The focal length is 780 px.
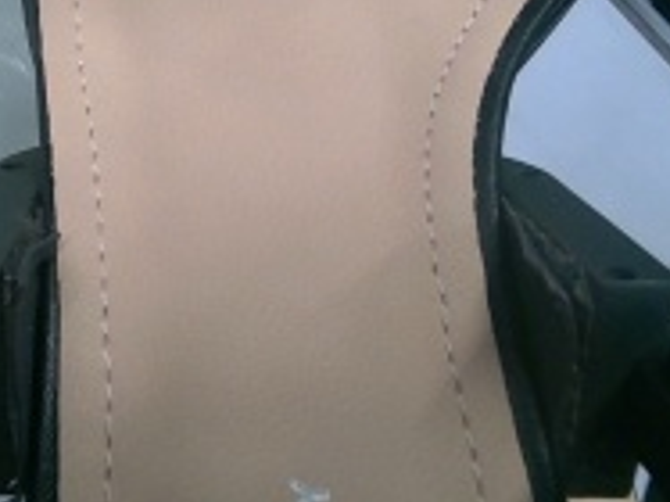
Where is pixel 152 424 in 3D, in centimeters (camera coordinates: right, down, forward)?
(-1.9, 1.8, 7.8)

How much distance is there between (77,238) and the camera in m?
0.082

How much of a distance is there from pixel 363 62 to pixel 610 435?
0.046m

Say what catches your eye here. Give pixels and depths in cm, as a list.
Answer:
- insole [263,234]: 8.4 cm

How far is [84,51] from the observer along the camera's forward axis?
0.085 metres

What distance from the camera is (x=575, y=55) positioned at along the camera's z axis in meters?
0.539

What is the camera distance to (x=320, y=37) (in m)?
0.089

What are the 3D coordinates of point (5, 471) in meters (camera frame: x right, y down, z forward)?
(-0.032, 0.022, 0.073)

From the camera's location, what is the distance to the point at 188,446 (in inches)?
3.08

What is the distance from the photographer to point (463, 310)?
0.085 metres

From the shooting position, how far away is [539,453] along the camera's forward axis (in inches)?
3.21

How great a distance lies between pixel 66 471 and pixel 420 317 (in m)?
0.040

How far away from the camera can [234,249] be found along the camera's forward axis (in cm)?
8.4

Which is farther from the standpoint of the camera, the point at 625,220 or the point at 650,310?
the point at 625,220

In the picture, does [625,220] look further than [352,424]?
Yes

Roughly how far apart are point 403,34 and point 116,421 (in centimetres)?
5.3

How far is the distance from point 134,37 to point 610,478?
0.068m

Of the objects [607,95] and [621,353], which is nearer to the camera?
[621,353]
